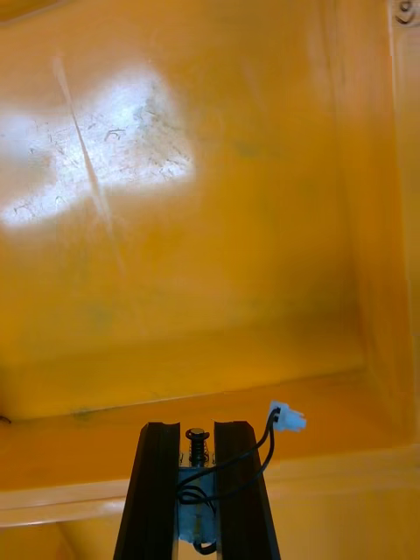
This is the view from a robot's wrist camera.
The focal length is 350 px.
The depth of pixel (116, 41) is 192 mm.
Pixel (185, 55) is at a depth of 191 mm.
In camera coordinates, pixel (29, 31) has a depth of 193 mm.
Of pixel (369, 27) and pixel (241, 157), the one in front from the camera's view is pixel (369, 27).
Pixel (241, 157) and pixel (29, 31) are 141 mm apart.
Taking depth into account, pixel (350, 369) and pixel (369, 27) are 206 mm apart.
